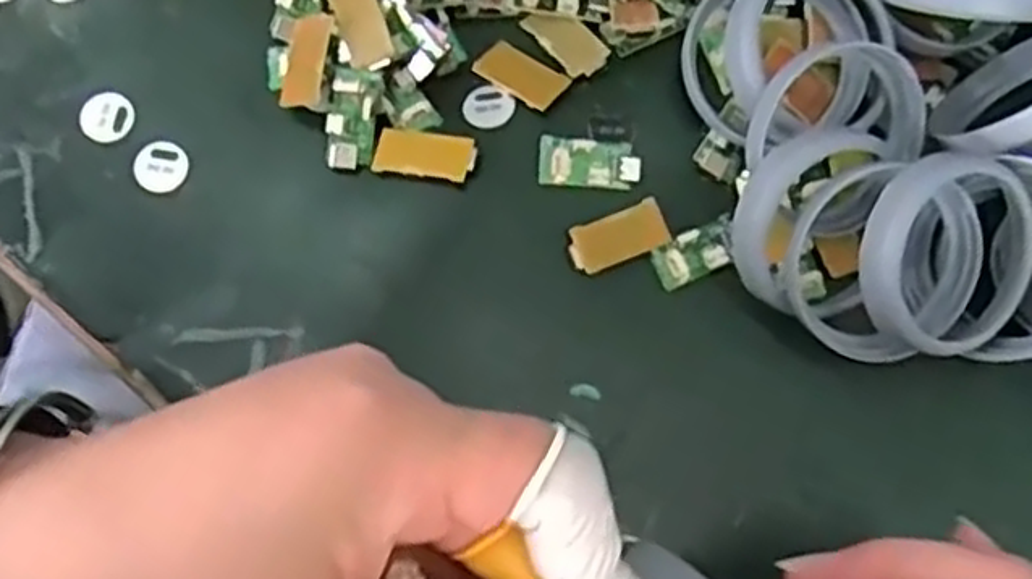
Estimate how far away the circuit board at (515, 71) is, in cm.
33.2
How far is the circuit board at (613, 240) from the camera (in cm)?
32.2
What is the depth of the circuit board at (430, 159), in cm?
32.2
